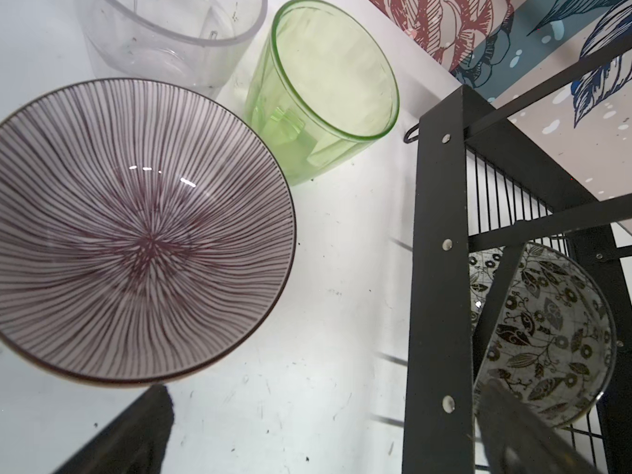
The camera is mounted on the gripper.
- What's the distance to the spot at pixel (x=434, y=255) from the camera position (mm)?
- 232 millimeters
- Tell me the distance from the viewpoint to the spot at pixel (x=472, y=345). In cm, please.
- 18.4 centimeters
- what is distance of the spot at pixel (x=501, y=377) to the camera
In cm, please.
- 24.3 centimeters
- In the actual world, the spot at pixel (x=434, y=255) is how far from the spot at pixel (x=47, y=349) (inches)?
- 8.5 inches
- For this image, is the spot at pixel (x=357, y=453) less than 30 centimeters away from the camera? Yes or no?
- Yes
